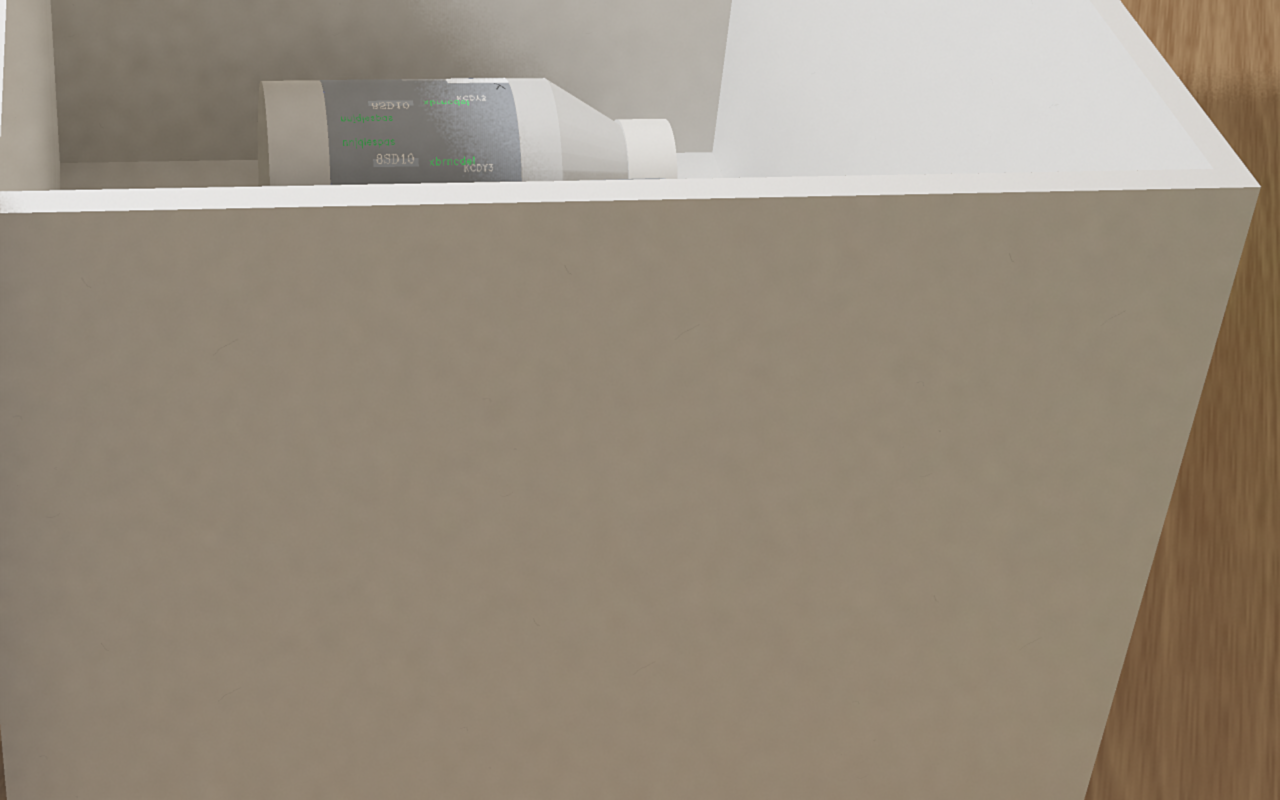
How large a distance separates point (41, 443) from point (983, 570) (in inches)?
6.40

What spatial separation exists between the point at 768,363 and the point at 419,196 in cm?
6.5

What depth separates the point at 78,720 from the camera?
396mm

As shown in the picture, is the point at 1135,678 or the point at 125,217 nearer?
the point at 125,217

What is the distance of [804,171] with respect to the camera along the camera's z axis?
609 millimetres

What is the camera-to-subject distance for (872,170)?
21.78 inches

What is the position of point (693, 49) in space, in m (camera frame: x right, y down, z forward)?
(0.015, -0.101, 0.681)

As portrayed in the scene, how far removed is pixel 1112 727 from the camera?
522 mm

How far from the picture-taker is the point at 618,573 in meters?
0.399

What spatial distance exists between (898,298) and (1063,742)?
0.114 m

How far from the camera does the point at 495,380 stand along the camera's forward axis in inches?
14.58

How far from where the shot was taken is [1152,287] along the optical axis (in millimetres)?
384

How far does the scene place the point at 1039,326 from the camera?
0.385 m

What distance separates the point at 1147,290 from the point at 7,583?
0.620 feet

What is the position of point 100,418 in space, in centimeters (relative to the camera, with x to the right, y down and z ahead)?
(-8.2, 0.3, 36.0)

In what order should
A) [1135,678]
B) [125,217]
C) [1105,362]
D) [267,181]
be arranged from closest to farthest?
[125,217], [1105,362], [1135,678], [267,181]

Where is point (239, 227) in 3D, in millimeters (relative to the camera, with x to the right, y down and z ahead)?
(-58, -25, 345)

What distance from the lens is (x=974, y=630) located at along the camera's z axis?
424 mm

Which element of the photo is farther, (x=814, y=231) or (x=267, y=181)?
(x=267, y=181)

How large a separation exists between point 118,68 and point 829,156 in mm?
203

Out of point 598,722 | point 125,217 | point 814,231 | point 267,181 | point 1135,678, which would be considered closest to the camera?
point 125,217

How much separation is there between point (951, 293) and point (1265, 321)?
12.26 inches
